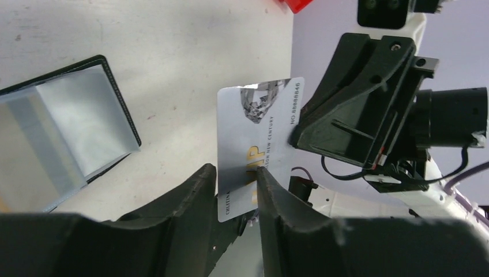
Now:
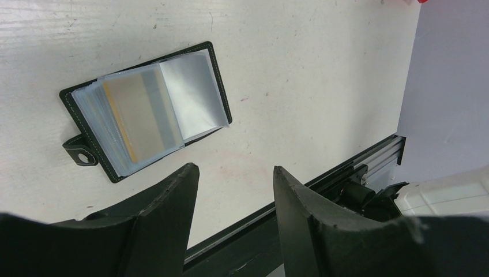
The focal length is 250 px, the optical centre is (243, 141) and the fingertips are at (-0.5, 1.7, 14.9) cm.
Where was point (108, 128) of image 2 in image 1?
out of view
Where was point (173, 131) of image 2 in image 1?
[68, 170]
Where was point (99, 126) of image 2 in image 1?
out of view
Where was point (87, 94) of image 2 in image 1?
out of view
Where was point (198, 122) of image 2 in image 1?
[100, 153]
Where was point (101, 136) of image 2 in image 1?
out of view
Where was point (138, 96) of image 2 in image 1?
[8, 134]
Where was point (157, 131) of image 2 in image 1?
[44, 175]
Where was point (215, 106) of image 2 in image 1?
[120, 130]
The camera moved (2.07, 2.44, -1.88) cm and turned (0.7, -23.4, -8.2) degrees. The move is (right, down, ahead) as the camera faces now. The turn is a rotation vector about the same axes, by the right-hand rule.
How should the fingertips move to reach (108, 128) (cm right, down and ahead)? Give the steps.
Same point in image 1: out of view, so can't triangulate
Depth: about 23.6 cm
Right of the camera = (x - centre x) * depth / focal length = (108 - 243) * 23.6 / 250 = -12.7 cm
Down from the camera = (y - centre y) * depth / focal length = (128 - 141) * 23.6 / 250 = -1.2 cm
From the fingertips = (right, down, depth) - fingertips = (-12.7, -1.2, 23.6) - (-0.5, 1.7, 14.9) = (-12.2, -2.9, 8.7) cm
Between the fingers? no
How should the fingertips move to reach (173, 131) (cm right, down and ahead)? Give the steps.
Same point in image 1: (68, 170)
Lens distortion: small
With the camera's turn undone = (68, 170) rotated by (-0.7, 23.4, 8.2) degrees = (189, 154)
Shift in y = 154 - 131 = 23 px
Pixels from centre = 154 - 141 = 13 px
Depth = (focal length * move down - pixels from centre * move ahead) / shift = (250 * 2.44 - 13 * (-1.88)) / 23 = (610 - (-24.44)) / 23 = 634.44 / 23 = 27.6 cm
Right of the camera = (x - centre x) * depth / focal length = (173 - 243) * 27.6 / 250 = -7.7 cm
Down from the camera = (y - centre y) * depth / focal length = (131 - 141) * 27.6 / 250 = -1.1 cm
From the fingertips = (right, down, depth) - fingertips = (-7.7, -1.1, 27.6) - (-0.5, 1.7, 14.9) = (-7.2, -2.8, 12.7) cm
Between the fingers? no
